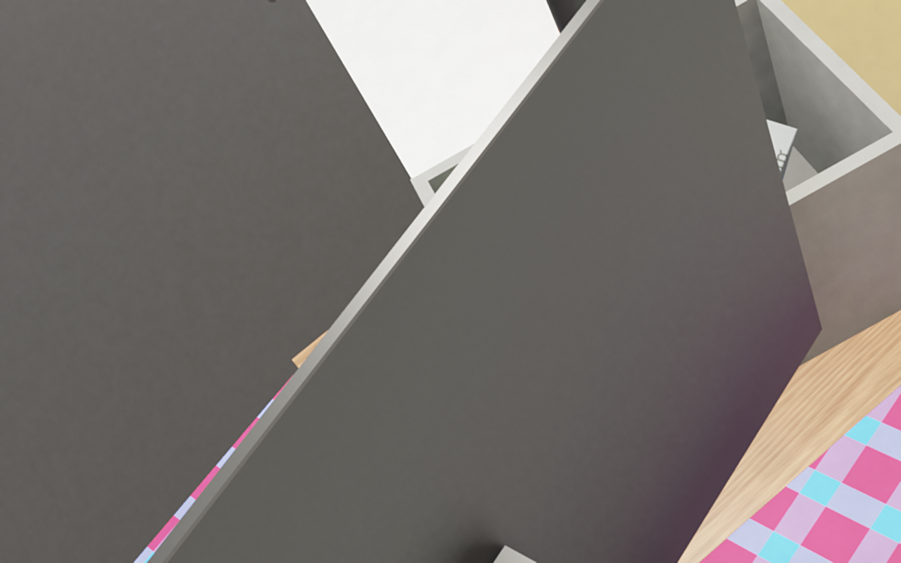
### Give the depth of the point at x=825, y=162 relative to the camera.
(a) 100.4 centimeters
(b) 46.8 centimeters
(a)

### camera to the point at x=426, y=465 distance pls
(a) 114.2 centimeters
(b) 55.4 centimeters
(b)

### How far do you reckon the point at x=212, y=437 is from the point at x=712, y=466?
(a) 86.4 centimeters
(b) 55.3 centimeters
(a)

### Determine whether the point at x=712, y=466 is located at a distance greater than 100 centimeters from the camera.
(a) Yes
(b) No
(b)

